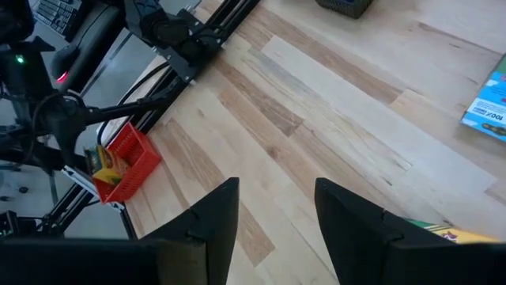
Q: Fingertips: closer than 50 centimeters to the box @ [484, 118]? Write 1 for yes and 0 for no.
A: 1
